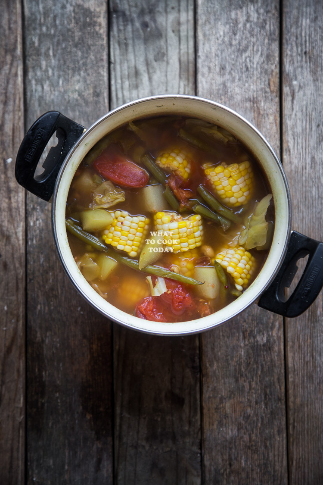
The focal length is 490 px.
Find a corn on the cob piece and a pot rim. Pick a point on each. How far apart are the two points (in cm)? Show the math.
Corn on the cob piece: pixel (231, 182), depth ≈ 45.5 cm
Pot rim: pixel (123, 313), depth ≈ 43.9 cm
Gap across the image ≈ 15.4 cm
Depth gap = 45.5 − 43.9 = 1.6 cm
Distance = √(gap across the image² + depth gap²) = √(15.4² + 1.6²) = 15.5 cm
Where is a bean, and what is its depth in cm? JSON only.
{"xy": [124, 258], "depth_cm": 46.1}
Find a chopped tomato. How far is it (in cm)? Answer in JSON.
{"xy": [171, 305], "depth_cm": 45.9}
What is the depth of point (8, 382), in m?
0.52
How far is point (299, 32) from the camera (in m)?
0.53
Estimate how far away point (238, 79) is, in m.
0.52
